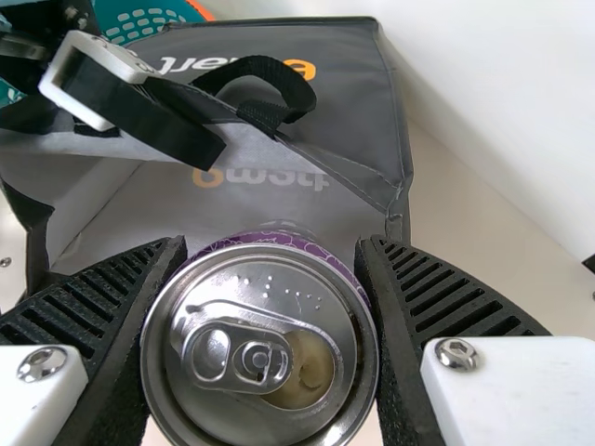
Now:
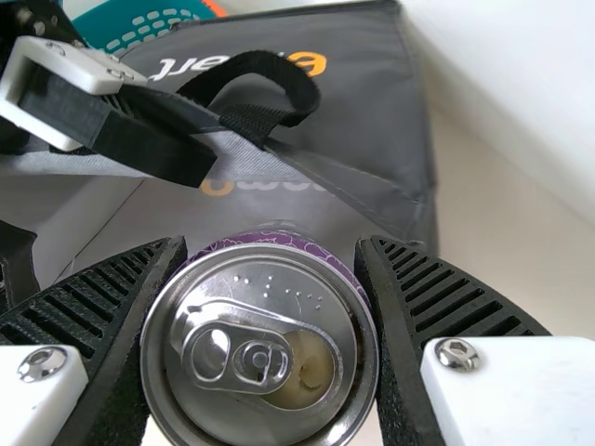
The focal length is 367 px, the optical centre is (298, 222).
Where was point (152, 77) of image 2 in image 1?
[159, 72]
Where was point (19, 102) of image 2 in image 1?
[62, 86]
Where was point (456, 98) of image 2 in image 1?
[426, 110]
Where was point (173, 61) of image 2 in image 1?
[173, 60]
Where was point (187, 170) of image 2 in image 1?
[202, 154]
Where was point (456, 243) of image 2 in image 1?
[424, 239]
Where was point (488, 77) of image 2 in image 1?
[454, 93]
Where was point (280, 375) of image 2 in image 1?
moved
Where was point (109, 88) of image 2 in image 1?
[140, 78]
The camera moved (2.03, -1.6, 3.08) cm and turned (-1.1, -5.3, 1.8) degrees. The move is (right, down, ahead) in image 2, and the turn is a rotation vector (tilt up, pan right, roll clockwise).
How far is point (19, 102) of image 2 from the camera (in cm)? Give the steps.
Match in image 1: (62, 86)
Lens distortion: small
Without the rotation = (62, 86) rotated by (1.1, 5.3, -1.8) degrees = (102, 92)
Parallax in x = 102 − 19 = 83 px
Pixels from centre = 102 − 298 = -196 px
Depth = (focal length × move right − pixels from centre × move ahead) / parallax = (367 × 2.03 − (-196) × 3.08) / 83 = (745.01 − (-603.68)) / 83 = 1348.69 / 83 = 16.2 cm
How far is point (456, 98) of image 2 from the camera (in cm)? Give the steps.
Match in image 1: (426, 110)
Lens distortion: small
Without the rotation = (426, 110) rotated by (1.1, 5.3, -1.8) degrees = (462, 93)
Parallax in x = 462 − 456 = 6 px, too small to triangulate
Depth ≈ 43.9 cm
